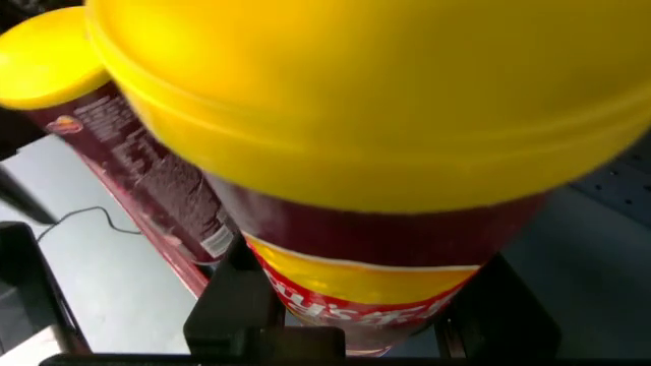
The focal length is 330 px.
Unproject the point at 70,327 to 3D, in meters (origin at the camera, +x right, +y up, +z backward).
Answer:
(-0.365, -0.209, -0.478)

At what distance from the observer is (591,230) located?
11.30 inches

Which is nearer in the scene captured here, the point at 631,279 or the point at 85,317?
the point at 631,279

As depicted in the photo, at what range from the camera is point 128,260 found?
4.169 feet

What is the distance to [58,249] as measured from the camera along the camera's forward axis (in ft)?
4.33

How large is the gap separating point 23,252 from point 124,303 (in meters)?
0.78

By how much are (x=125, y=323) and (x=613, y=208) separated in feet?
4.46

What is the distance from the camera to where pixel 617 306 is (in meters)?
0.25

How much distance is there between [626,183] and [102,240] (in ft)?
5.14

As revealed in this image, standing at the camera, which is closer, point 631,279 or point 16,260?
point 631,279

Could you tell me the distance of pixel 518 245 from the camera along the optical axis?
28.2 cm

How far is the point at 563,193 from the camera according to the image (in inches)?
12.16

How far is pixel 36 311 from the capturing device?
481 mm

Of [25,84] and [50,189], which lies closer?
[25,84]

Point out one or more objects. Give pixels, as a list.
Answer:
- upright can (153,173)

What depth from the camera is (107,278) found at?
1.24 metres

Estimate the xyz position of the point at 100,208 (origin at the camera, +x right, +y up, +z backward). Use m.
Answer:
(-0.945, -0.111, -1.398)

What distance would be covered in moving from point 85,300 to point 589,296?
147.1 cm
